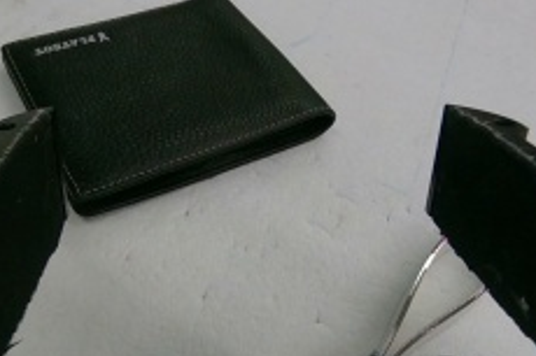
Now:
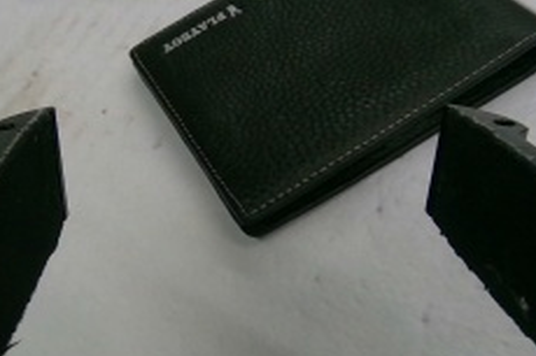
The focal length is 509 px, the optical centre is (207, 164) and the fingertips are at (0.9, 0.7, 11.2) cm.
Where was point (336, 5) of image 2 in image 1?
[186, 55]
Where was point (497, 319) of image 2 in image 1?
[256, 300]
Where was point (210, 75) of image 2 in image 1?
[72, 82]
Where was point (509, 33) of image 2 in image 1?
[300, 104]
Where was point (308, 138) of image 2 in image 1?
[143, 146]
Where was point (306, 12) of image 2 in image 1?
[161, 53]
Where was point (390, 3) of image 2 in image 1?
[225, 63]
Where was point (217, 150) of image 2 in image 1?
[67, 140]
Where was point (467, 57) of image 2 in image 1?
[270, 113]
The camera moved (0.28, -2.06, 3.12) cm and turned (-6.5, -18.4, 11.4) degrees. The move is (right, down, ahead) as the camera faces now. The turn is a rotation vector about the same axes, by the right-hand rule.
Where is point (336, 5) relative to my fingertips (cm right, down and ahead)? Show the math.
In image 1: (186, 55)
Lens distortion: small
Without the rotation = (186, 55) rotated by (6.5, 18.4, -11.4) degrees = (325, -22)
Disparity in y = -22 − 5 = -27 px
Pixels from centre = -22 − 164 = -186 px
Depth = (focal length × move down − pixels from centre × move ahead) / disparity = (509 × (-2.06) − (-186) × 3.12) / (-27) = (-1048.54 − (-580.32)) / (-27) = -468.22 / (-27) = 17.3 cm
Right of the camera = (x − centre x) × depth / focal length = (336 − 207) × 17.3 / 509 = 4.4 cm
Down from the camera = (y − centre y) × depth / focal length = (5 − 164) × 17.3 / 509 = -5.4 cm
From the fingertips = (right, down, depth) − fingertips = (4.4, -5.4, 17.3) − (0.9, 0.7, 11.2) = (3.5, -6.1, 6.1) cm
Between the fingers? no
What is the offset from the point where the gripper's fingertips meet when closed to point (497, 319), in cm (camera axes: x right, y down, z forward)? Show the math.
In image 1: (256, 300)
Lens distortion: small
Without the rotation = (256, 300) rotated by (6.5, 18.4, -11.4) degrees = (451, 219)
Disparity in y = 219 − 319 = -100 px
Pixels from centre = 219 − 164 = 55 px
Depth = (focal length × move down − pixels from centre × move ahead) / disparity = (509 × (-2.06) − 55 × 3.12) / (-100) = (-1048.54 − 171.6) / (-100) = -1220.14 / (-100) = 12.2 cm
Right of the camera = (x − centre x) × depth / focal length = (497 − 207) × 12.2 / 509 = 7.0 cm
Down from the camera = (y − centre y) × depth / focal length = (319 − 164) × 12.2 / 509 = 3.7 cm
From the fingertips = (right, down, depth) − fingertips = (7.0, 3.7, 12.2) − (0.9, 0.7, 11.2) = (6.1, 3.0, 1.0) cm
Between the fingers? no
